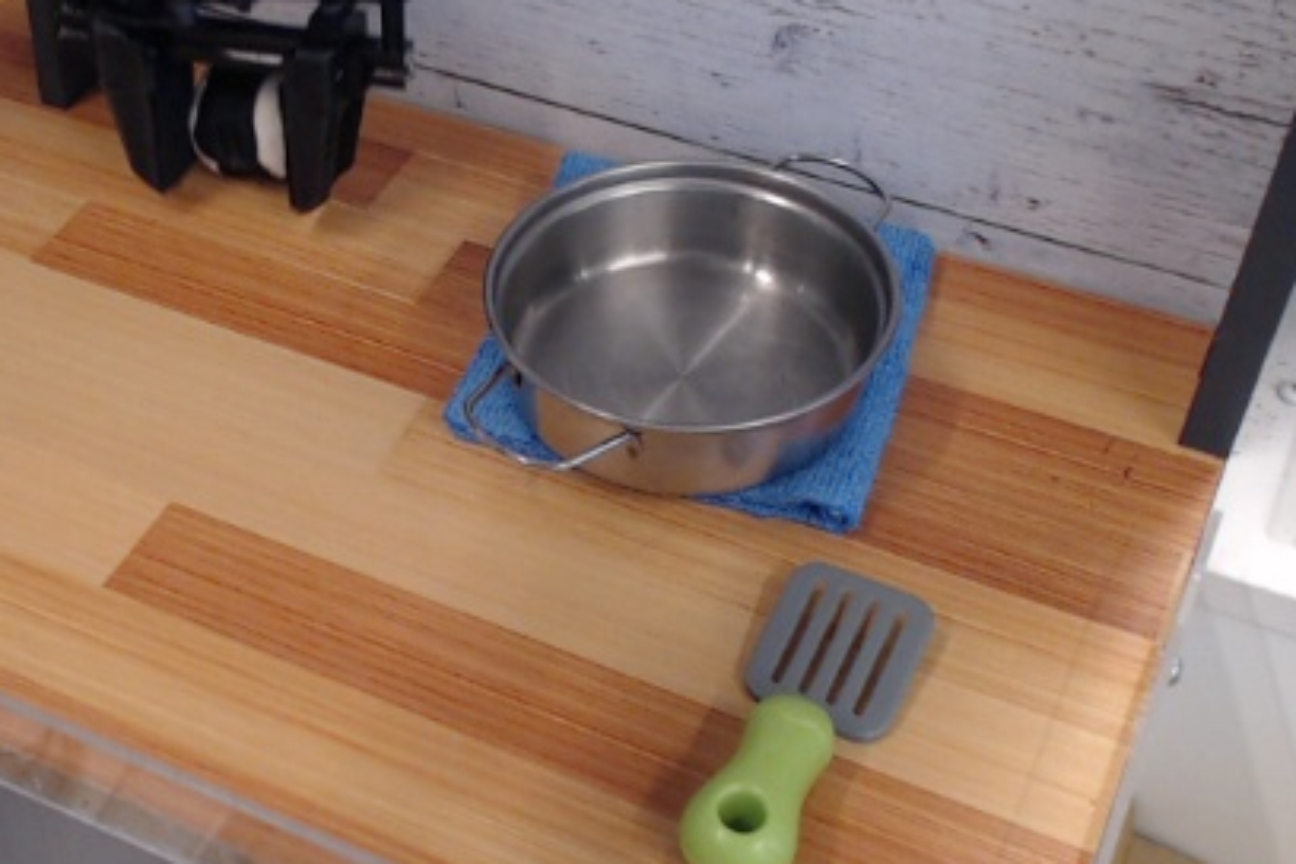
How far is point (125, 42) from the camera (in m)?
0.516
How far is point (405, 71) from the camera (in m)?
0.509
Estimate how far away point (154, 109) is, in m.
0.531
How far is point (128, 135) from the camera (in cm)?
53.6
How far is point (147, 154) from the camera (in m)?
0.539
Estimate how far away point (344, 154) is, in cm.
54.5
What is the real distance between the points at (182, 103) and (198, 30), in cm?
3.4
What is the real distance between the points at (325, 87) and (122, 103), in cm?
6.1
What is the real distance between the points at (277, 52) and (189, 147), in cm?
5.6
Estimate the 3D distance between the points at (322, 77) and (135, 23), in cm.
5.6
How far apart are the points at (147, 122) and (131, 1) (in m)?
0.033
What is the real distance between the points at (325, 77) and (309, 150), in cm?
2.4
